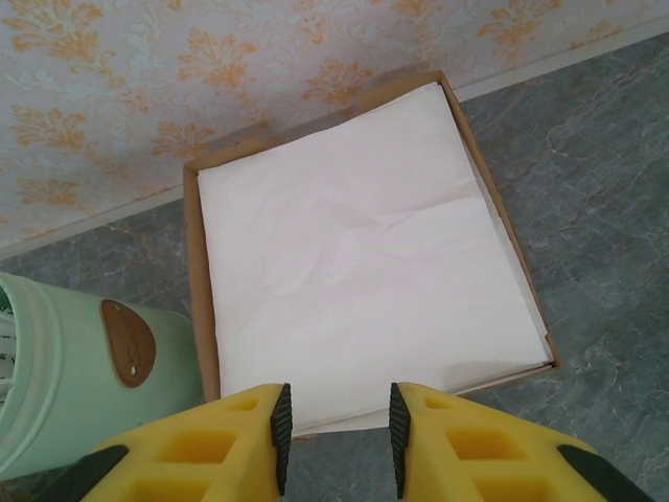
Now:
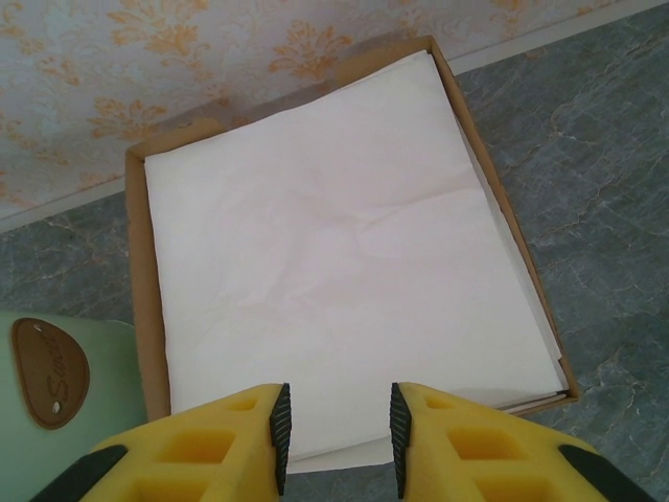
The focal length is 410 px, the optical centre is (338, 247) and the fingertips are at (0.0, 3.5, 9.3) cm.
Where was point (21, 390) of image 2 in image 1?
[110, 353]
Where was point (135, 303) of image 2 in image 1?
[191, 292]
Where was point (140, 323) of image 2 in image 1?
[195, 308]
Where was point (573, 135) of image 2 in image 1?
[565, 152]
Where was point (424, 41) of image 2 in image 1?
[435, 74]
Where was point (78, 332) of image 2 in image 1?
[145, 315]
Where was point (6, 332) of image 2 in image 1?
[97, 308]
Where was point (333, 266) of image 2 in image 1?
[356, 262]
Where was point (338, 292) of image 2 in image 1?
[360, 283]
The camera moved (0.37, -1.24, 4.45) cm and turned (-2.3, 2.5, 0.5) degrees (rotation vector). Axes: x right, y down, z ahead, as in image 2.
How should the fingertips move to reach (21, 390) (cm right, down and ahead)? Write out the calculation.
Same point in image 1: (110, 353)
Lens distortion: small
Without the rotation = (110, 353) rotated by (2.3, -2.5, -0.5) degrees = (89, 340)
Parallax in x = 89 - 21 = 68 px
Pixels from centre = 89 - 338 = -249 px
Depth = (focal length * move right - pixels from centre * move ahead) / parallax = (410 * 0.37 - (-249) * 4.45) / 68 = (151.7 - (-1108.05)) / 68 = 1259.75 / 68 = 18.5 cm
Right of the camera: about -14.5 cm
Down from the camera: about 6.5 cm
From the fingertips = (right, down, depth) - fingertips = (-14.5, 6.5, 18.5) - (0.0, 3.5, 9.3) = (-14.5, 3.0, 9.2) cm
Between the fingers? no
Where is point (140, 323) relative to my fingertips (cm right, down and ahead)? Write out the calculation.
Same point in image 1: (195, 308)
Lens distortion: small
Without the rotation = (195, 308) rotated by (2.3, -2.5, -0.5) degrees = (176, 293)
Parallax in x = 176 - 140 = 36 px
Pixels from centre = 176 - 338 = -162 px
Depth = (focal length * move right - pixels from centre * move ahead) / parallax = (410 * 0.37 - (-162) * 4.45) / 36 = (151.7 - (-720.9)) / 36 = 872.6 / 36 = 24.2 cm
Right of the camera = (x - centre x) * depth / focal length = (140 - 338) * 24.2 / 410 = -11.7 cm
Down from the camera = (y - centre y) * depth / focal length = (323 - 247) * 24.2 / 410 = 4.5 cm
From the fingertips = (right, down, depth) - fingertips = (-11.7, 4.5, 24.2) - (0.0, 3.5, 9.3) = (-11.7, 1.0, 14.9) cm
Between the fingers? no
